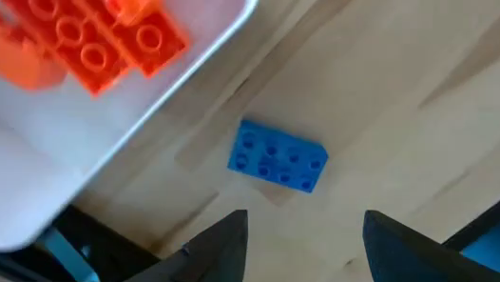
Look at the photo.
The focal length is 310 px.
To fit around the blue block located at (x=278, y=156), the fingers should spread 0.035 meters.
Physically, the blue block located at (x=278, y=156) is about 0.064 meters in length.
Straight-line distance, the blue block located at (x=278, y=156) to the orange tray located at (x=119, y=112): 0.109 meters.
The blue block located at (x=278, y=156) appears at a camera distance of 0.209 meters.
